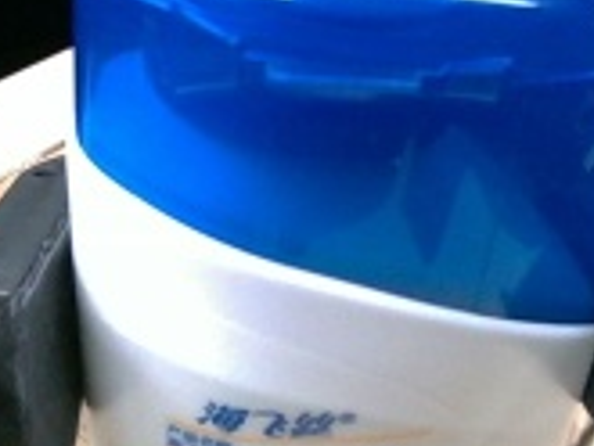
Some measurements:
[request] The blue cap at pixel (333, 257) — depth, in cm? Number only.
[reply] 6.5
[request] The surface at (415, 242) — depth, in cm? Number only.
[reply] 6.5
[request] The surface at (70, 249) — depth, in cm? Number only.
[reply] 7.9
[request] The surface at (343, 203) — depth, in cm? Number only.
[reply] 6.3
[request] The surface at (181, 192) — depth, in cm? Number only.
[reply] 6.4
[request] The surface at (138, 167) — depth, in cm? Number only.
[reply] 6.5
